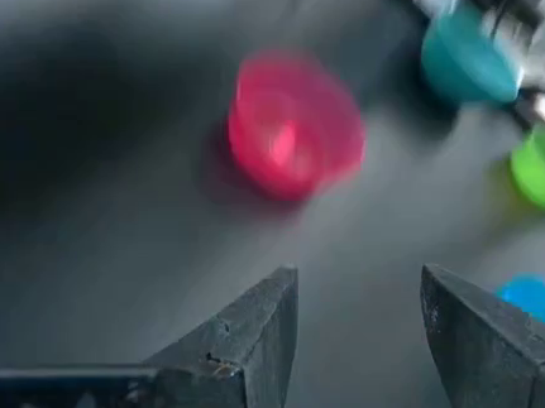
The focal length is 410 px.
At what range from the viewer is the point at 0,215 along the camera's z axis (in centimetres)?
23.6

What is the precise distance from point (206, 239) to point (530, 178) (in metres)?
0.471

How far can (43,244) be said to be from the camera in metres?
0.238

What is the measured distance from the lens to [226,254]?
0.284m

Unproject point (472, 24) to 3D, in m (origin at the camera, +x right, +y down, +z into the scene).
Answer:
(0.290, -0.262, 0.565)

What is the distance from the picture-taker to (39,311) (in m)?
0.223

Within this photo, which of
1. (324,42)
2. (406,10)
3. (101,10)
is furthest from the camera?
(406,10)

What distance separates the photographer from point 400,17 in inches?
22.84

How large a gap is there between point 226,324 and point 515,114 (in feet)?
2.315

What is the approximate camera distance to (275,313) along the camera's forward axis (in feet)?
0.248

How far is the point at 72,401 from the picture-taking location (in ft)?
0.124

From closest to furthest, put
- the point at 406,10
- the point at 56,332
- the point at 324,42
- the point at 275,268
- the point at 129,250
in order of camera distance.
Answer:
1. the point at 56,332
2. the point at 129,250
3. the point at 275,268
4. the point at 324,42
5. the point at 406,10

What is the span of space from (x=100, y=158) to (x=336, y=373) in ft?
0.696

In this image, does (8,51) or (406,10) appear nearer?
(8,51)

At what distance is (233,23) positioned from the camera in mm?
398

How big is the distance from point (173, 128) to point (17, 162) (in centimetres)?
10.0

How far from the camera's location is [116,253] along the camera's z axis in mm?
253

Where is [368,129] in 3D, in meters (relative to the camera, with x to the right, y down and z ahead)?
(0.102, -0.078, 0.423)

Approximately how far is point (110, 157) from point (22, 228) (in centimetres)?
6.7

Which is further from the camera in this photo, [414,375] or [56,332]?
[414,375]

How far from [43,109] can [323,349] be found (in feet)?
0.785

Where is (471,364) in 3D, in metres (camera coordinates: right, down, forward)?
(0.037, 0.030, 0.072)

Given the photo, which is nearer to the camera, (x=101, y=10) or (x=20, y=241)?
(x=20, y=241)
